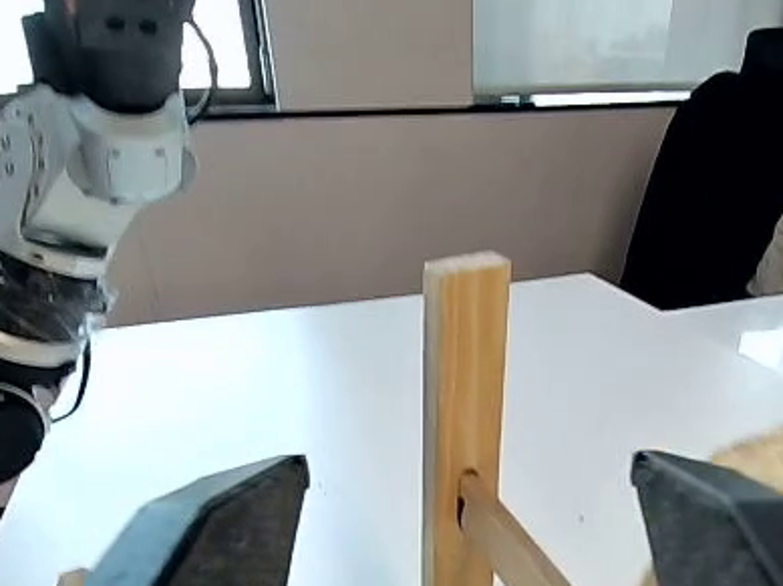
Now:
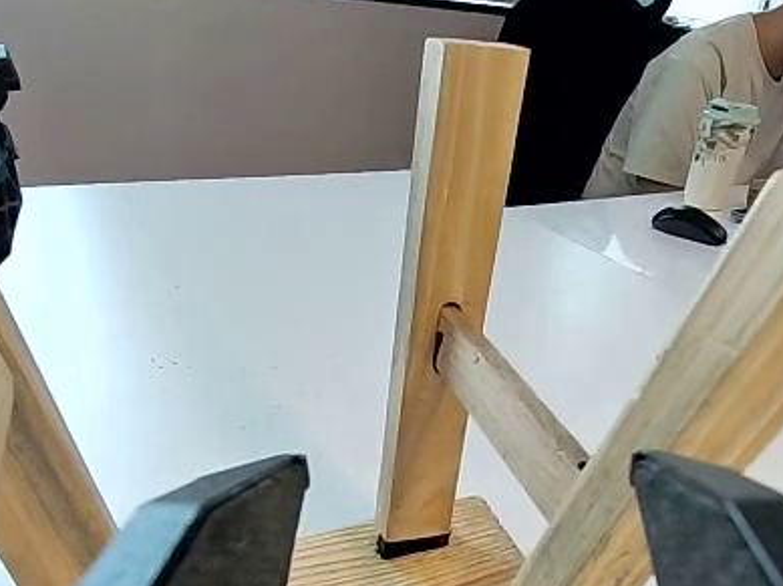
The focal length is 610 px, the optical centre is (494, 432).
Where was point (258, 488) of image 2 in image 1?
on the gripper
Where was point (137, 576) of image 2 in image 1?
on the gripper
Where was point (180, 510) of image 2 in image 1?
on the gripper
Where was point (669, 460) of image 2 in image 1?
on the gripper
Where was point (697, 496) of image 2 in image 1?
on the gripper
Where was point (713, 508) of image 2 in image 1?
on the gripper
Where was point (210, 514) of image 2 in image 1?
on the gripper
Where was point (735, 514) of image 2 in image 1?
on the gripper
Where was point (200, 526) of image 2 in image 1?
on the gripper
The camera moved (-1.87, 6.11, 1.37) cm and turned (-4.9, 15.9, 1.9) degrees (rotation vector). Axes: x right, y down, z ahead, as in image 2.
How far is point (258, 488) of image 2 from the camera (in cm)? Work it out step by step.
Match in image 1: it moves with the camera, so can't triangulate
Depth ≈ 8.5 cm
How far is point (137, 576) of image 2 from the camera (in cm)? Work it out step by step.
Match in image 1: it moves with the camera, so can't triangulate
Depth ≈ 6.3 cm
